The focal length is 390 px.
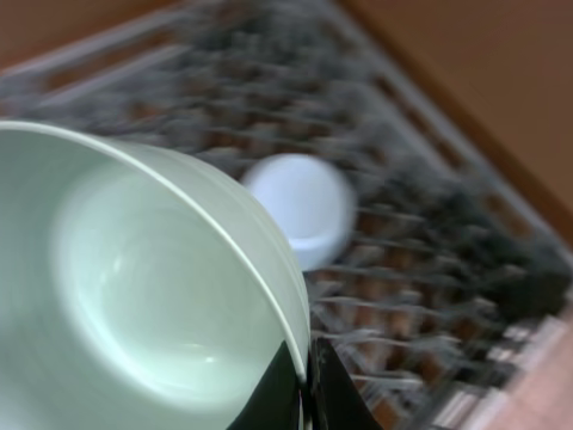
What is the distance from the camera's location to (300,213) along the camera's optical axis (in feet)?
1.151

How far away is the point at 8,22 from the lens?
1.460ft

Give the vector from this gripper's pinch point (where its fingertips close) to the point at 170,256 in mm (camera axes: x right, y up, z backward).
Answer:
(-46, 20, -48)

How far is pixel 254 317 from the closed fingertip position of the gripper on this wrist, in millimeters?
45

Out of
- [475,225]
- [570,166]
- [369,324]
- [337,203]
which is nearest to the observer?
[337,203]

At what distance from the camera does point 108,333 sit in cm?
14.9

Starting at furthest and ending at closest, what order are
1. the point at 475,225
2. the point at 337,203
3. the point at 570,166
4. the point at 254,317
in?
the point at 570,166, the point at 475,225, the point at 337,203, the point at 254,317

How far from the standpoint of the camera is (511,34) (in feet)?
1.473

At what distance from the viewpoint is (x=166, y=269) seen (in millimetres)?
144

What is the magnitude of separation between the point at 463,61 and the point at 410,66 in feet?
0.273

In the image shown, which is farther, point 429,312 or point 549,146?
point 549,146

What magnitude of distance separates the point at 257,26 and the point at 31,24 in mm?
263

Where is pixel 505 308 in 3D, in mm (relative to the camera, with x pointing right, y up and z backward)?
(240, -103, -411)

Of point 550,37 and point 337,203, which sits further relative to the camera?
point 550,37

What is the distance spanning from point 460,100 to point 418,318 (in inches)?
13.18

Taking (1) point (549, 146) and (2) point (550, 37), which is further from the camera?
(1) point (549, 146)

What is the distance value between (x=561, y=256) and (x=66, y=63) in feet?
1.705

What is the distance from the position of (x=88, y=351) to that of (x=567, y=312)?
407 millimetres

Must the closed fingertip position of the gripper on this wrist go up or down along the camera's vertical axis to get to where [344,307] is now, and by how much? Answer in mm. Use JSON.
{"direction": "down", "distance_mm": 61}

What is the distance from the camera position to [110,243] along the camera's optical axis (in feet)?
0.469

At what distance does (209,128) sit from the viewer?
0.421 meters

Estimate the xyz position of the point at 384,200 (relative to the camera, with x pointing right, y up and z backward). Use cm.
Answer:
(11.2, 1.7, -43.4)

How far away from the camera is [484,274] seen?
42.3 centimetres

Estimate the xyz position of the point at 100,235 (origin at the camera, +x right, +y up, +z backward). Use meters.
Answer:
(-0.066, -0.008, -0.142)

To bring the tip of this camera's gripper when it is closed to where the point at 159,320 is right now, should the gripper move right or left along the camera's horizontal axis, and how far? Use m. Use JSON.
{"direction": "left", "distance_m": 0.052}

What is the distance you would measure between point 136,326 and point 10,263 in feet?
0.154

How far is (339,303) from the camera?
15.67 inches
